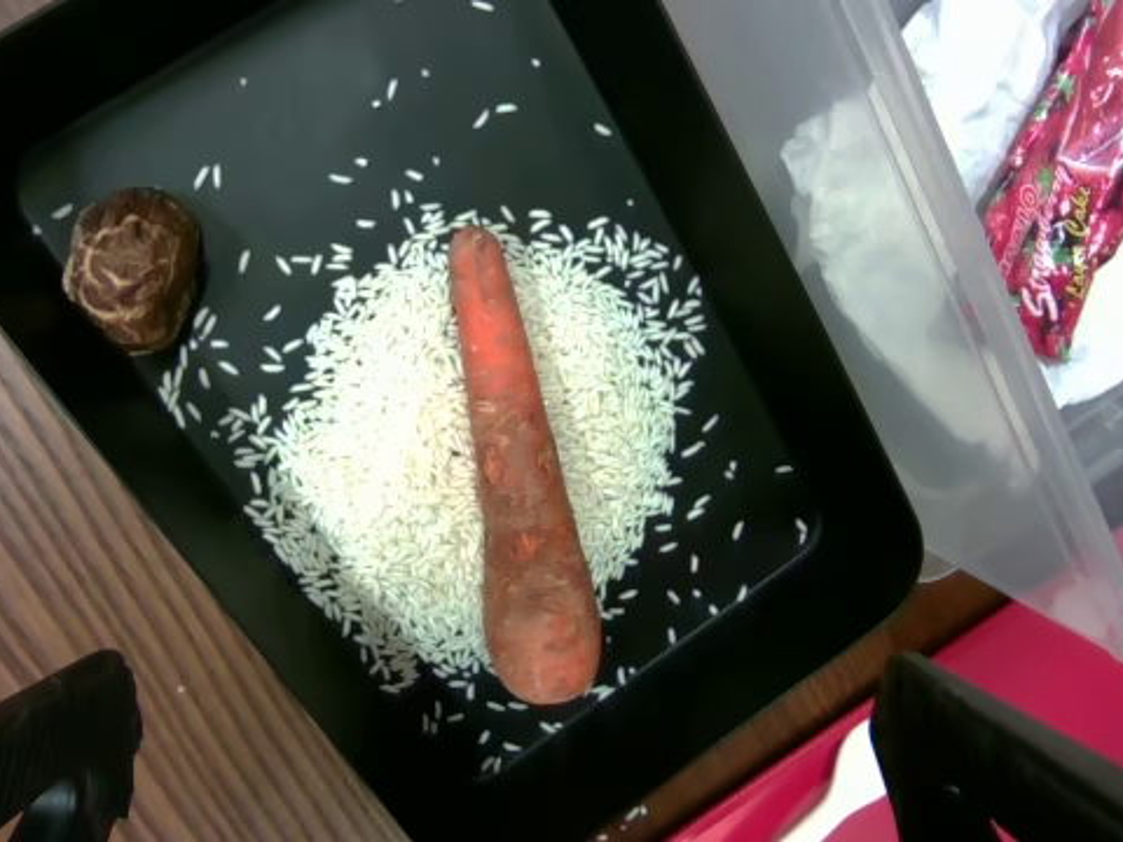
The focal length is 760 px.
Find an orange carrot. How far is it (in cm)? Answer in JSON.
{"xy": [543, 632], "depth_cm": 22.4}
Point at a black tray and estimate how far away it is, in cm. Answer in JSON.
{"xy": [92, 106], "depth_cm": 20.9}
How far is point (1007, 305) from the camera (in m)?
0.160
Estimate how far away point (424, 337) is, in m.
0.237
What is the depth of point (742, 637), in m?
0.270
